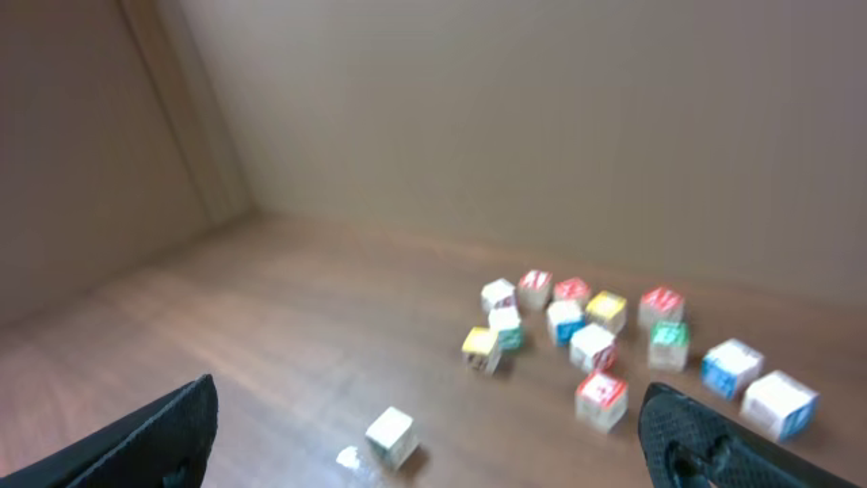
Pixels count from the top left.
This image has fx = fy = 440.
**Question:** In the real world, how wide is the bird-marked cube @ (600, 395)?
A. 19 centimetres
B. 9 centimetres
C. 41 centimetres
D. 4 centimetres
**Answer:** D

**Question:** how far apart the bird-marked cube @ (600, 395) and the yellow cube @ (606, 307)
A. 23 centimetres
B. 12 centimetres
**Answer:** B

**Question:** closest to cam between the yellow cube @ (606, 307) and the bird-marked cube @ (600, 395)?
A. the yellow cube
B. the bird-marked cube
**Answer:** B

